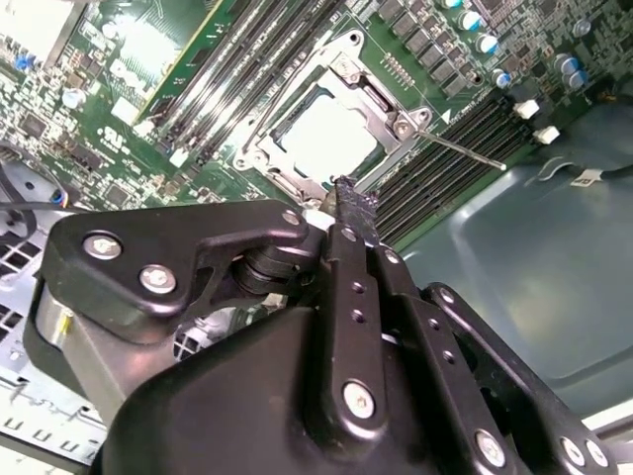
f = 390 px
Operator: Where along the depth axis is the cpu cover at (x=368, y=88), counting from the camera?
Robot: 20.6 centimetres
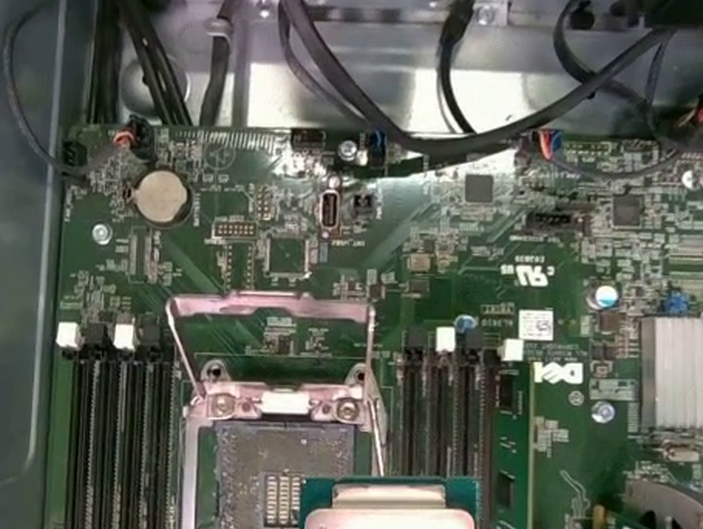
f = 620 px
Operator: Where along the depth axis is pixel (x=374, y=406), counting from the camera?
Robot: 22.6 centimetres
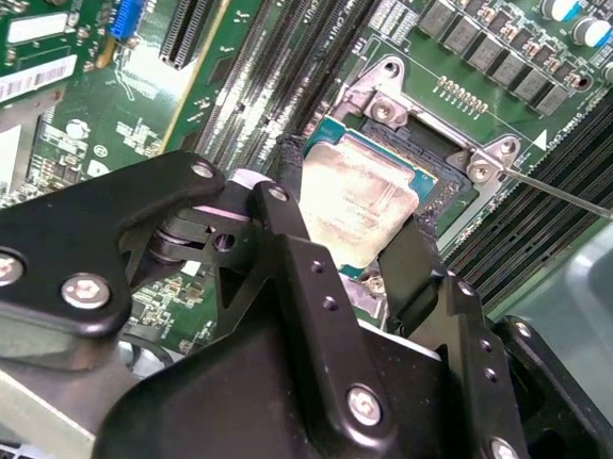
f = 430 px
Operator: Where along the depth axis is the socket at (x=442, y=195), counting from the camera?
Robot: 17.4 centimetres
